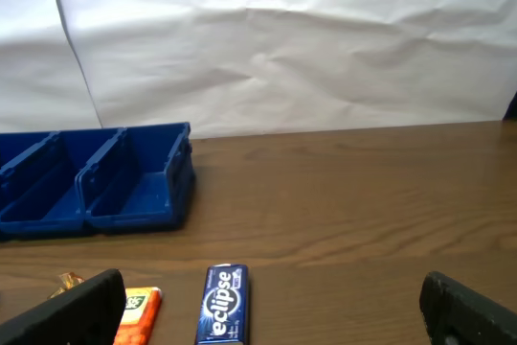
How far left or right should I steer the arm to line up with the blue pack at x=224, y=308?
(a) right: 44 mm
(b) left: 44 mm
b
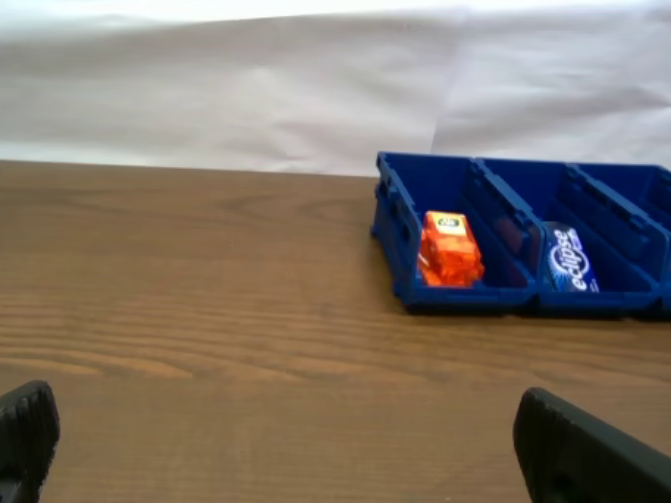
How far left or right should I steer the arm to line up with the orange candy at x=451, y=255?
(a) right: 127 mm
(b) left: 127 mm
a
